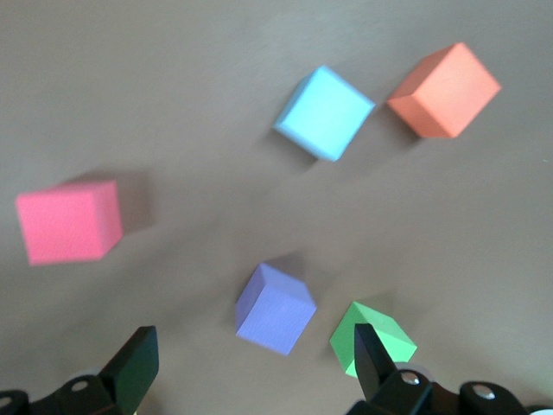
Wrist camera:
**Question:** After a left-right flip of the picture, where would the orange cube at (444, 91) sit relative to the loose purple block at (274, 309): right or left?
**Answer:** left

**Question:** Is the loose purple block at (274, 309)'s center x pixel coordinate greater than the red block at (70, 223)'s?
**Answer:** yes

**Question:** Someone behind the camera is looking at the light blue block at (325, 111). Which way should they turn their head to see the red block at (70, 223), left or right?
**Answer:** left

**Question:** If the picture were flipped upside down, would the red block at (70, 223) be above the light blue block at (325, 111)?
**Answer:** yes

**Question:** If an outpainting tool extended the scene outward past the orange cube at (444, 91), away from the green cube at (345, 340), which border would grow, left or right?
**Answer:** right

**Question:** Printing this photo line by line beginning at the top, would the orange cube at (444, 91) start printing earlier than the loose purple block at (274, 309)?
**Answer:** yes

